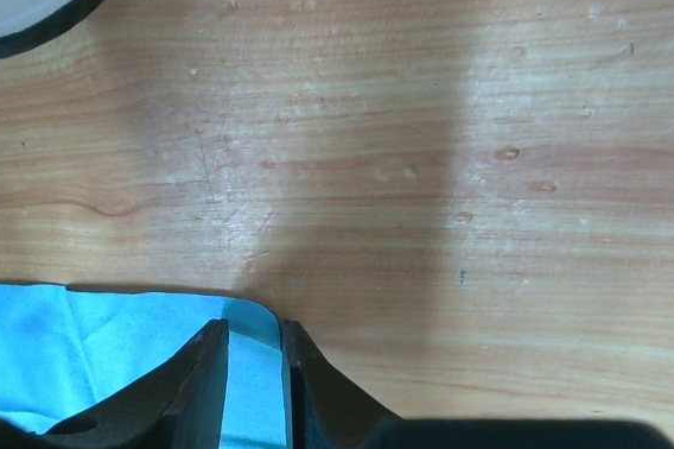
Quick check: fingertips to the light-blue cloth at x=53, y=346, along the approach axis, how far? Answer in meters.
0.010m or so.
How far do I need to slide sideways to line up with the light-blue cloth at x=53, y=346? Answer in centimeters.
7.0cm left to line up with the light-blue cloth at x=53, y=346.
